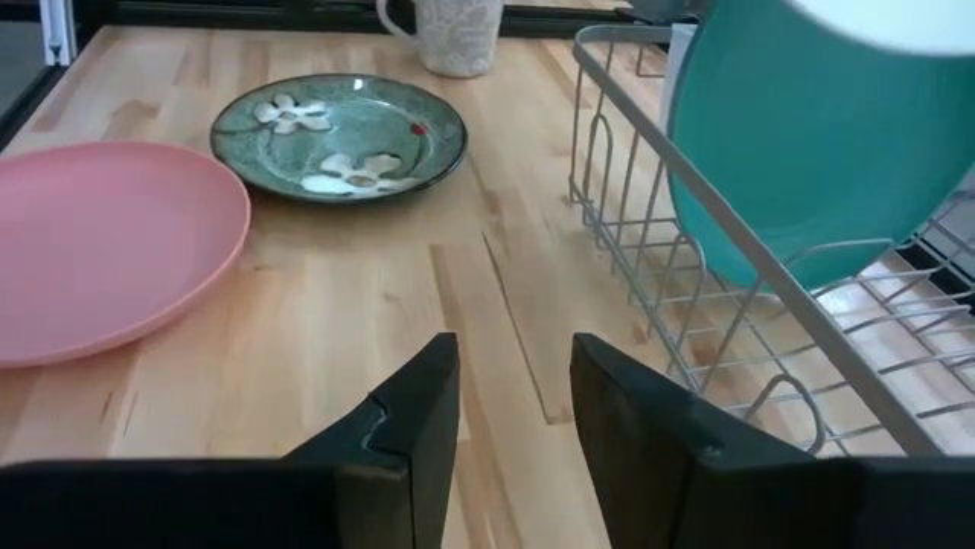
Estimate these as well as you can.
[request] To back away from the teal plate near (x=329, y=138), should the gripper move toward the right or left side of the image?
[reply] Right.
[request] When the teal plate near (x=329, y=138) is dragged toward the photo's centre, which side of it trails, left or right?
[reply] Left.
